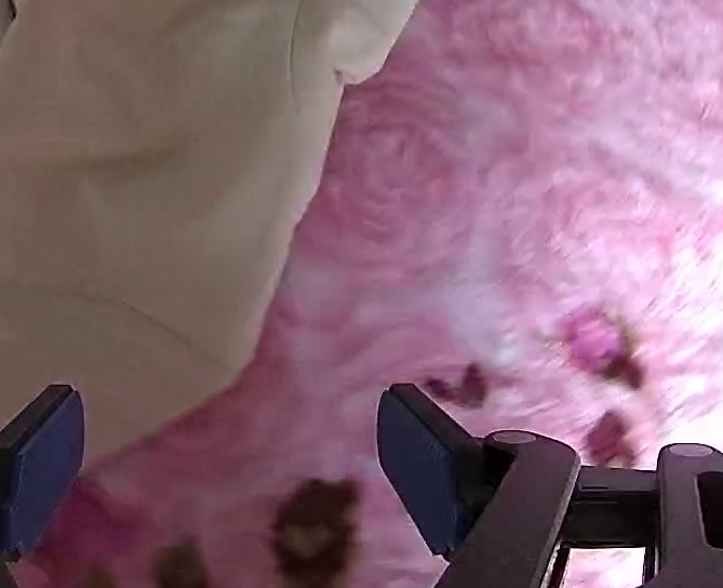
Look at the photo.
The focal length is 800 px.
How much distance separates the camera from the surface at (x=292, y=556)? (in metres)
0.371 meters
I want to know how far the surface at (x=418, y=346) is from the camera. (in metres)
0.391 meters
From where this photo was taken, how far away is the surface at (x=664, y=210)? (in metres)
0.404 meters
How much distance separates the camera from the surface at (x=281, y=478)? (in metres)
0.378 meters
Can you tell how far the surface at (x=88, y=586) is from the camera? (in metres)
0.364 meters
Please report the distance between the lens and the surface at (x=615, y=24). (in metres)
0.426 meters
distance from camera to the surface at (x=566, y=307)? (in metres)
0.395 meters
